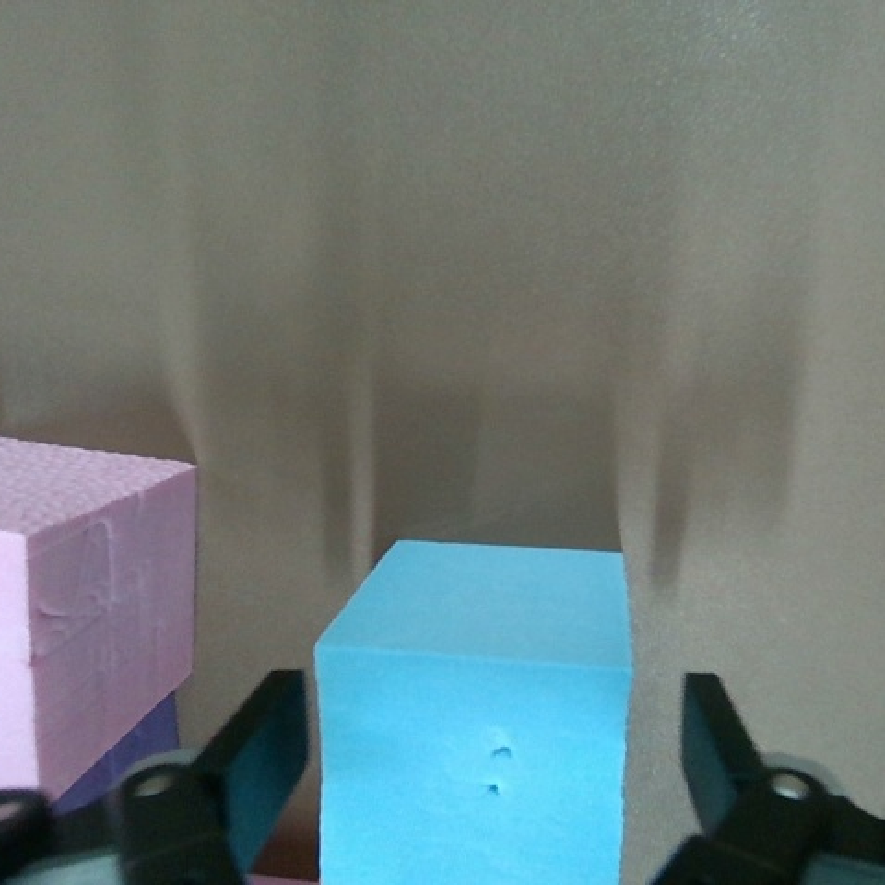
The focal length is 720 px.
Give the end-effector-frame move to the pink block at pixel (67, 542), all three parts. Answer in a sentence.
In gripper coordinates, the offset from the fingertips to the pink block at pixel (67, 542) is 8.5 cm left, 4.5 cm up and 1.7 cm back.

